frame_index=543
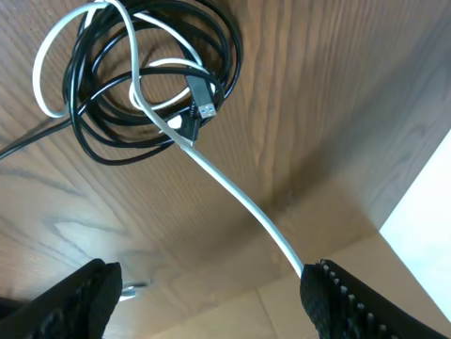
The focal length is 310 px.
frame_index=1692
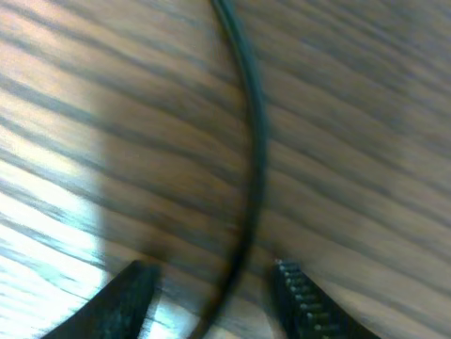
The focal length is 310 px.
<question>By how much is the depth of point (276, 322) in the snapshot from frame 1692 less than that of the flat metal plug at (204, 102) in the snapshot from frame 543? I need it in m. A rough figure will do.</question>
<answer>0.13 m</answer>
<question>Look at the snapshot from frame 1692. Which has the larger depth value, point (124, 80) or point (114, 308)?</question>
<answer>point (124, 80)</answer>
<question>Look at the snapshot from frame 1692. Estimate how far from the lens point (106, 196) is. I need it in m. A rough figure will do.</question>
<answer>0.09 m</answer>
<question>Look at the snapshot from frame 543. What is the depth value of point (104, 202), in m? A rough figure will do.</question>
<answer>0.32 m</answer>
